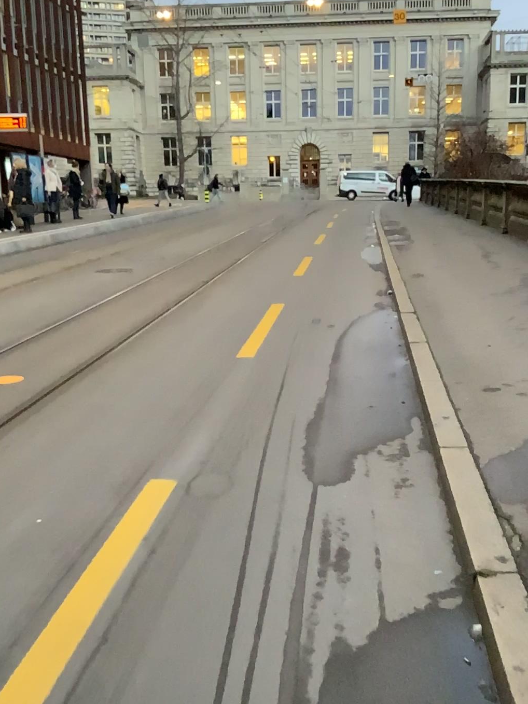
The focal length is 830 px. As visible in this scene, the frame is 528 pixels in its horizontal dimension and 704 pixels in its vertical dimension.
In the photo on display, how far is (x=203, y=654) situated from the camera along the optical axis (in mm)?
2613

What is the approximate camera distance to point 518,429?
4423 mm

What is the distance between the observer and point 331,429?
16.1 ft

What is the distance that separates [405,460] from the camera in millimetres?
4344

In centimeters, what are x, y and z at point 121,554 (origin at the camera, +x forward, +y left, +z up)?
(337, 58, -83)

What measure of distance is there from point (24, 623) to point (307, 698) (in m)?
1.07

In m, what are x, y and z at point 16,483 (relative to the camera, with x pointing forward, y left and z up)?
(4.22, 1.26, -0.67)

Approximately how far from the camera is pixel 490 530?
3.26 metres

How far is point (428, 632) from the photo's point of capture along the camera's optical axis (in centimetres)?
268

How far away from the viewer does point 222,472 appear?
4.29m

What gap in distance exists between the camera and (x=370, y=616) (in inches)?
111

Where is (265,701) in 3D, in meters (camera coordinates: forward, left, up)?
(2.36, 0.00, -1.02)

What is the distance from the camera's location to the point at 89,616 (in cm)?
288
